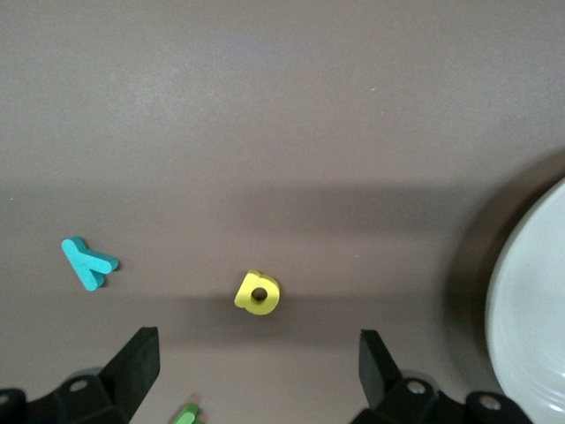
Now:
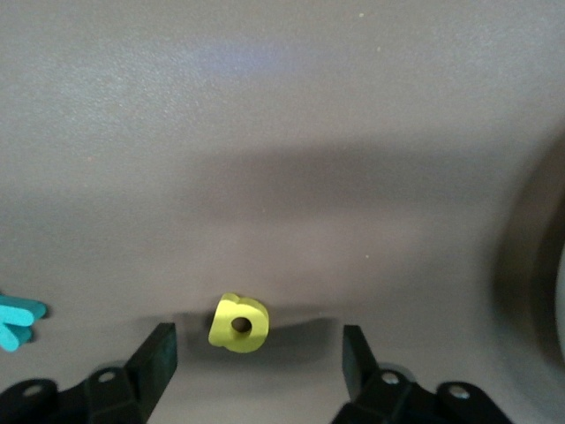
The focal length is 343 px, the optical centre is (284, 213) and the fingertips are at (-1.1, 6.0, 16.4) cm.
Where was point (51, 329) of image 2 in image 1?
[119, 279]
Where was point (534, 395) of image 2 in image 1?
[468, 378]
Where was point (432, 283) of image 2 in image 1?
[401, 283]
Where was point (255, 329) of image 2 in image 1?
[269, 298]
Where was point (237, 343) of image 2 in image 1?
[255, 306]
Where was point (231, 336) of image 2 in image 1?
[251, 302]
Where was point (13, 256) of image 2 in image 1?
[103, 223]
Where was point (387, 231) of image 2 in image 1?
[373, 243]
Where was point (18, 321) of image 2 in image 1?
[100, 269]
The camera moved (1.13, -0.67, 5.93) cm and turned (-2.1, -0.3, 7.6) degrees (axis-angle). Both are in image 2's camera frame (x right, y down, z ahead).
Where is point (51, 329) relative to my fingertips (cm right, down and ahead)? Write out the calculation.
Same point in image 1: (119, 279)
Lens distortion: small
With the camera's turn undone = (119, 279) rotated by (2.1, 0.3, -7.6) degrees = (132, 287)
Shift in x = 132 - 51 = 81 px
Pixels from centre = 132 - 284 = -152 px
Depth = (focal length * move right - pixels from centre * move ahead) / shift = (343 * 1.13 - (-152) * 5.93) / 81 = (387.59 - (-901.36)) / 81 = 1288.95 / 81 = 15.9 cm
Right of the camera ≈ -11.0 cm
Down from the camera ≈ 5.5 cm
Offset = (right, down, depth) - fingertips = (-11.0, 5.5, 15.9) - (-1.1, 6.0, 16.4) = (-9.9, -0.5, -0.5) cm
Would closing now pinch that exact spot? no
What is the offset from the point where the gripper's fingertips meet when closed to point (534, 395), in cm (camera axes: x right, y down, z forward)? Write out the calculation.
Same point in image 1: (468, 378)
Lens distortion: small
With the camera's turn undone = (468, 378) rotated by (2.1, 0.3, -7.6) degrees = (487, 338)
Shift in y = 338 - 395 = -57 px
Pixels from centre = 338 - 213 = 125 px
Depth = (focal length * move down - pixels from centre * move ahead) / shift = (343 * (-0.67) - 125 * 5.93) / (-57) = (-229.81 - 741.25) / (-57) = -971.06 / (-57) = 17.0 cm
Right of the camera = (x - centre x) * depth / focal length = (534 - 284) * 17.0 / 343 = 12.4 cm
Down from the camera = (y - centre y) * depth / focal length = (395 - 213) * 17.0 / 343 = 9.0 cm
Offset = (right, down, depth) - fingertips = (12.4, 9.0, 17.0) - (-1.1, 6.0, 16.4) = (13.5, 3.0, 0.6) cm
Would closing now pinch that exact spot? no
